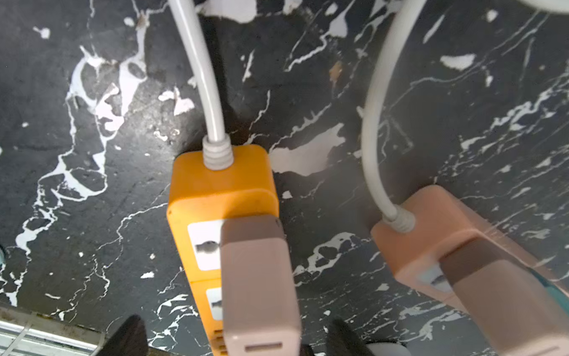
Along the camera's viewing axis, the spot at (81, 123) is 4 inches out.
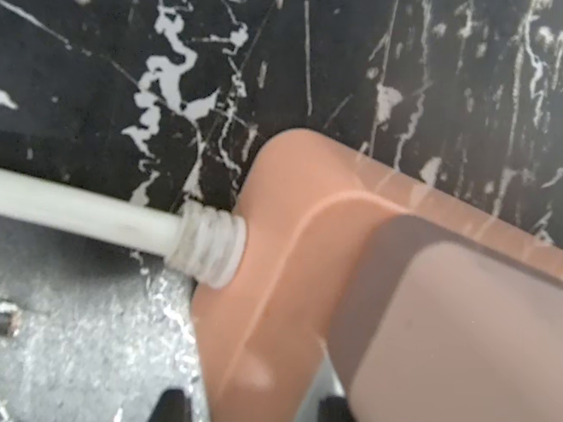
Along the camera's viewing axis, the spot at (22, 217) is 4 inches out.
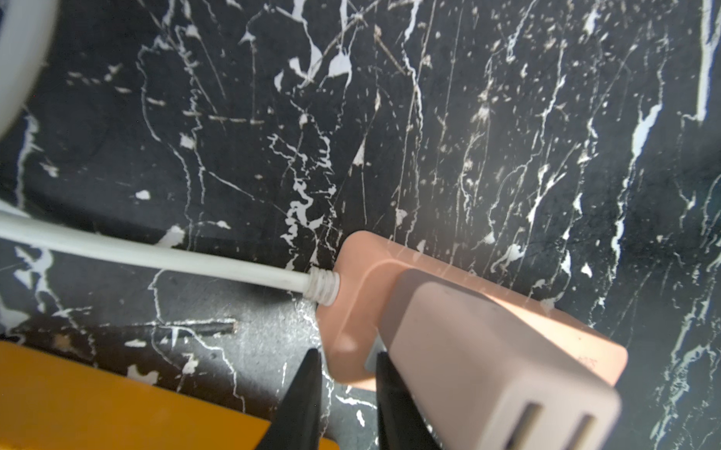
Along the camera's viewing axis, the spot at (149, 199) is 4 inches out.
